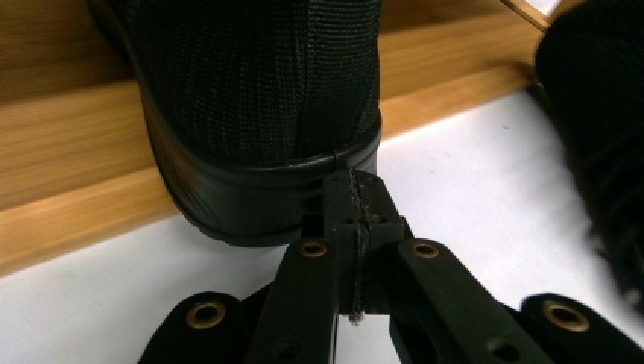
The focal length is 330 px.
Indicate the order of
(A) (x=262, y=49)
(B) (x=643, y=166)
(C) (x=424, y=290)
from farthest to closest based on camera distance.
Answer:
1. (B) (x=643, y=166)
2. (A) (x=262, y=49)
3. (C) (x=424, y=290)

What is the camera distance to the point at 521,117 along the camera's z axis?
0.732 ft

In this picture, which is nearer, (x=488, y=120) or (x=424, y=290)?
(x=424, y=290)

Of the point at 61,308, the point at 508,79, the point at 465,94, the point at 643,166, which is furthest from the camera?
the point at 508,79

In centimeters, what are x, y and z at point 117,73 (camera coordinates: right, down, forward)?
(-10.5, -5.6, 16.9)

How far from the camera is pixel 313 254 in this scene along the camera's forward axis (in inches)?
2.75

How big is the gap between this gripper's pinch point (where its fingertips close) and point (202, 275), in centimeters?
6.4

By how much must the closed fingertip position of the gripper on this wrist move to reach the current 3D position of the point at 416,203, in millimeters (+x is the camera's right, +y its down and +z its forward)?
(38, 5, 52)

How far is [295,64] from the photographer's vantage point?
88mm

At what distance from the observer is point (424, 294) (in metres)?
0.06

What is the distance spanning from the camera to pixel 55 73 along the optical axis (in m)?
0.16

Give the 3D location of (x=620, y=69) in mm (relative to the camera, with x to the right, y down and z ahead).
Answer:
(156, -59, 170)

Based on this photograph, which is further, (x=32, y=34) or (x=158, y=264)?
(x=32, y=34)

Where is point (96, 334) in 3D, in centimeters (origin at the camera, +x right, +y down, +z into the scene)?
(-7.5, 5.1, 10.8)

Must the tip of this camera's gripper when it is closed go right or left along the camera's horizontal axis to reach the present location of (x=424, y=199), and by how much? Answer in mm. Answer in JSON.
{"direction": "right", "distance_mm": 42}

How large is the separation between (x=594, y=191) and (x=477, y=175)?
0.07m

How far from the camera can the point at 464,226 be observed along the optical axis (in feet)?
0.53

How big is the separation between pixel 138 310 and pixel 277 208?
0.222 feet

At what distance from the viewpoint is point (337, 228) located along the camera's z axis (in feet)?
0.25

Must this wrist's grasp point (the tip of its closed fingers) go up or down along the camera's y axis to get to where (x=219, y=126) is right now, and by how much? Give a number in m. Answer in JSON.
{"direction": "up", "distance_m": 0.022}

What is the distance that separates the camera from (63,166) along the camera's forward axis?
13.5 centimetres

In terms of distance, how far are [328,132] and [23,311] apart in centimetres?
11.7

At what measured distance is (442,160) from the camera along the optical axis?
0.18 metres

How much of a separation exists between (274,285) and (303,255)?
0.01m

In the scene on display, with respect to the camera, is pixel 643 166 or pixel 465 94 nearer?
pixel 643 166

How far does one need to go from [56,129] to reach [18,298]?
0.07m

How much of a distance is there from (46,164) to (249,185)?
97 mm
